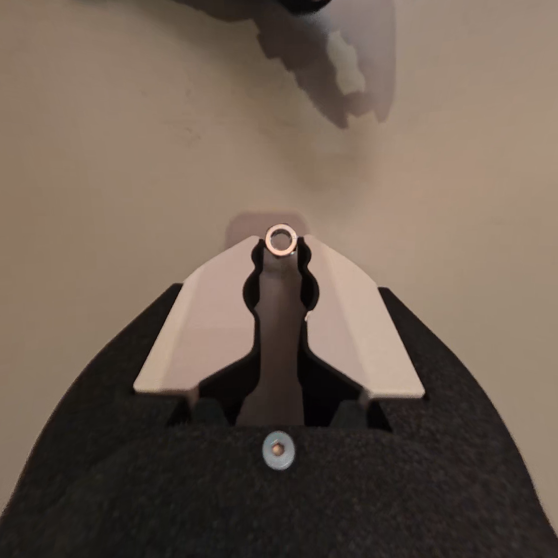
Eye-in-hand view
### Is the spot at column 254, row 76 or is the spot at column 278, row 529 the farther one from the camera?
The more distant is the spot at column 254, row 76.

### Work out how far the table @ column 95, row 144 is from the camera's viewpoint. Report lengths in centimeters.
The camera is 17.6 cm from the table @ column 95, row 144.

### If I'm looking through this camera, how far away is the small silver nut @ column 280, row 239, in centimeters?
The camera is 15.8 cm from the small silver nut @ column 280, row 239.

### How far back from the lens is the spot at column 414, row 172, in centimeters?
16.9 cm from the camera.

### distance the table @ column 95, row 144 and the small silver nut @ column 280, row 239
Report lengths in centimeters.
Roughly 13.9 cm.

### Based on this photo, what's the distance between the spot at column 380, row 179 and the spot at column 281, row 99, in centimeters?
It's about 8.6 cm.

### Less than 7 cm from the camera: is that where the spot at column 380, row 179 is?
No

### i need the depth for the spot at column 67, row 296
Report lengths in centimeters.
It's about 16.3 cm away.

